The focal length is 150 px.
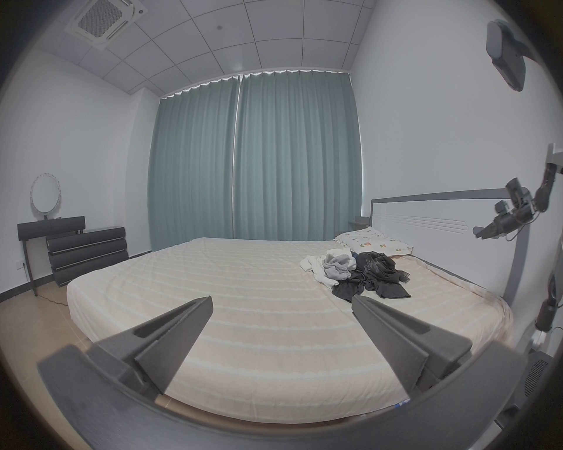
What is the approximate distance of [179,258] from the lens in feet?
3.10

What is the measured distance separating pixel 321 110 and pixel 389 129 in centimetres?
105.9

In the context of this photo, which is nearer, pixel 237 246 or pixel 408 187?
pixel 408 187

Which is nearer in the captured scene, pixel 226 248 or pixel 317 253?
pixel 317 253

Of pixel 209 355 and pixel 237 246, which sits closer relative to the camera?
pixel 209 355

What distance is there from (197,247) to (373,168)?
79.23 inches

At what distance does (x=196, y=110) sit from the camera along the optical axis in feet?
6.10

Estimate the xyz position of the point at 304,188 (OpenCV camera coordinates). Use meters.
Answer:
(0.293, -0.461, 1.886)

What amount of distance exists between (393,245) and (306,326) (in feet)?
3.11

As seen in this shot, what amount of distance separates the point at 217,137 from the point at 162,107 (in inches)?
61.06

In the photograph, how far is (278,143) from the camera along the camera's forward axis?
1844 millimetres

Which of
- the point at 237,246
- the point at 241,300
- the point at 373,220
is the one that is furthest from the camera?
the point at 373,220

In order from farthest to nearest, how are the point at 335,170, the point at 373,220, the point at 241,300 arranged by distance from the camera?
the point at 335,170, the point at 373,220, the point at 241,300

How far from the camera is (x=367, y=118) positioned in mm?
1447

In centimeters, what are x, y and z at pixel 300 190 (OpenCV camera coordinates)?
(25.2, -43.1, 189.2)

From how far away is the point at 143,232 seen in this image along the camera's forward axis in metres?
2.00

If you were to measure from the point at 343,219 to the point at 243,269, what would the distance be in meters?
1.53

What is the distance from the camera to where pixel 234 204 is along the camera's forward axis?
6.424ft

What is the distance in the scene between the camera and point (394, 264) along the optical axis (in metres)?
0.62

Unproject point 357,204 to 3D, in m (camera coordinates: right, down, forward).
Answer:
(1.012, -0.268, 1.875)

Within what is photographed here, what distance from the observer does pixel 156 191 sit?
2.04 meters

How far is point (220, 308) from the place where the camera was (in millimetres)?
469

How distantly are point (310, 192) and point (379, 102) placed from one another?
4.268ft
